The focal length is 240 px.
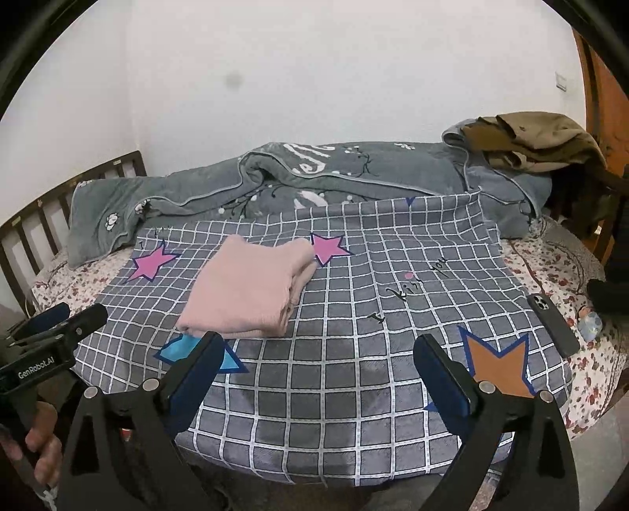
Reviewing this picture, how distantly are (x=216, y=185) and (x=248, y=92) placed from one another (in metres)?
0.508

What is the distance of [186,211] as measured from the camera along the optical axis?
658 millimetres

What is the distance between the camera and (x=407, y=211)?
57.2 centimetres

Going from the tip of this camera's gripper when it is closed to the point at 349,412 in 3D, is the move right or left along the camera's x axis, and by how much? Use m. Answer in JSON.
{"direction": "right", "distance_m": 0.034}

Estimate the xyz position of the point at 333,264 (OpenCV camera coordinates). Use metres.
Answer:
(0.030, -0.007, 0.504)

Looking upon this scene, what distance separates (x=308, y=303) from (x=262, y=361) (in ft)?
0.429

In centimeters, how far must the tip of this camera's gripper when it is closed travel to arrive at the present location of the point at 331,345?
19.9

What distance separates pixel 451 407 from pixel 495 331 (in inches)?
12.11

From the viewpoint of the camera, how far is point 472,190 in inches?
21.02

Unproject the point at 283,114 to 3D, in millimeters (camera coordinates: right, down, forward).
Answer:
(-149, -643, 859)

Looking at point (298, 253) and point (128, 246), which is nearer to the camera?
point (298, 253)

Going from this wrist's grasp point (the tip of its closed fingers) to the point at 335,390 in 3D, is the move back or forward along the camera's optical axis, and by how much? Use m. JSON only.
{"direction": "forward", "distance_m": 0.139}

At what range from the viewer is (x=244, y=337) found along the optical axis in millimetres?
332

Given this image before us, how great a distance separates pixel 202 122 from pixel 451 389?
125.2 centimetres

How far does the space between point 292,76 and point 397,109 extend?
448mm

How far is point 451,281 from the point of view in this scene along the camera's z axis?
1.327 ft

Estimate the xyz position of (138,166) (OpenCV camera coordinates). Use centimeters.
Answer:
(-102.0, -57.5, 99.3)

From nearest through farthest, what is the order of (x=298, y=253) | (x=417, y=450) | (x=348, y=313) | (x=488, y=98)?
(x=417, y=450) → (x=348, y=313) → (x=298, y=253) → (x=488, y=98)

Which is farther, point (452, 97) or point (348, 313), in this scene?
point (452, 97)

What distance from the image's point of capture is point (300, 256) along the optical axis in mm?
456

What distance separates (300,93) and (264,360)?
3.179ft

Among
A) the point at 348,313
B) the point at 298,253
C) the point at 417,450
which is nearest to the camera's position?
the point at 417,450

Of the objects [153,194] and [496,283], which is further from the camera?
[153,194]

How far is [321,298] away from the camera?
16.11 inches

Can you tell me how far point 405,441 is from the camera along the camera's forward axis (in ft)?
0.703

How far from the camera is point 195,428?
0.807ft

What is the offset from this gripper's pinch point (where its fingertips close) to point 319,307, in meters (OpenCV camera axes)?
(-0.002, 0.027, 0.258)
